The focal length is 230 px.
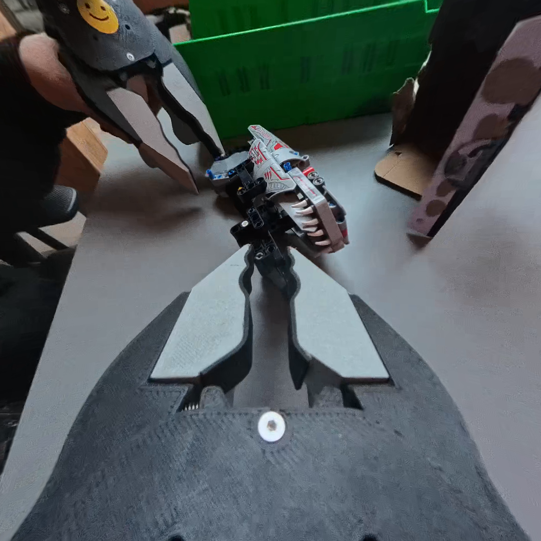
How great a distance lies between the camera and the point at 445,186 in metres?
0.165

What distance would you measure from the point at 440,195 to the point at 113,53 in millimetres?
280

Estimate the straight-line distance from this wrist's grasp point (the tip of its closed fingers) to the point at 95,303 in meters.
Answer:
0.173

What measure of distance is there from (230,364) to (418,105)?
320 millimetres

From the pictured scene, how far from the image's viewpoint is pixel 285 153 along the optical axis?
0.176 metres

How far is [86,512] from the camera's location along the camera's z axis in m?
0.038

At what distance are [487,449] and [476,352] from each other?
2.20 inches

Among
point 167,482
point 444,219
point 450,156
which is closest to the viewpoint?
point 167,482

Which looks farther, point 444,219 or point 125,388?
point 444,219

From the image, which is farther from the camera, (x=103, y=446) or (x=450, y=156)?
(x=450, y=156)

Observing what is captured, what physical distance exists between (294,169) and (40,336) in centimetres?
30.7

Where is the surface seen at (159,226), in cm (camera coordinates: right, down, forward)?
(-12.0, -4.8, 24.6)

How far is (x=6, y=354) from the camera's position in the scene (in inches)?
8.51

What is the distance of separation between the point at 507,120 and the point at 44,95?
0.362 metres

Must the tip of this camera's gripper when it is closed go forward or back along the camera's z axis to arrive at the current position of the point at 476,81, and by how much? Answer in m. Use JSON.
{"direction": "forward", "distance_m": 0.043}

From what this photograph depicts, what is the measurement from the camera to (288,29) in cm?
21.7

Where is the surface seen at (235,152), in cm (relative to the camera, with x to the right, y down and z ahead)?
(-3.6, -12.1, 23.4)

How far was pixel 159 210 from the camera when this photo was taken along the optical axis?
25.8cm

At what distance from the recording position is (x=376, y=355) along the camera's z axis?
0.070 metres

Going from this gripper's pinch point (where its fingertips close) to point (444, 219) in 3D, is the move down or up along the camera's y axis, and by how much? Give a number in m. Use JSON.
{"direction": "up", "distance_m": 0.028}

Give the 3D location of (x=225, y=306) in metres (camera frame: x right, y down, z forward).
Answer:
(-0.017, 0.014, 0.088)

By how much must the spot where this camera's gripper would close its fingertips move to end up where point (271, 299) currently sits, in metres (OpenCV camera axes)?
(0.001, 0.039, 0.039)

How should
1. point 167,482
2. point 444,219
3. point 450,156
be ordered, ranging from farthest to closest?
1. point 444,219
2. point 450,156
3. point 167,482

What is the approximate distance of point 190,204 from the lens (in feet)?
0.848

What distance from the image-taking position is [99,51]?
177mm

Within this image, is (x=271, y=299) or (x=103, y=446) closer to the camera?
(x=103, y=446)

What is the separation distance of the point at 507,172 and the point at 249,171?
26.6 centimetres
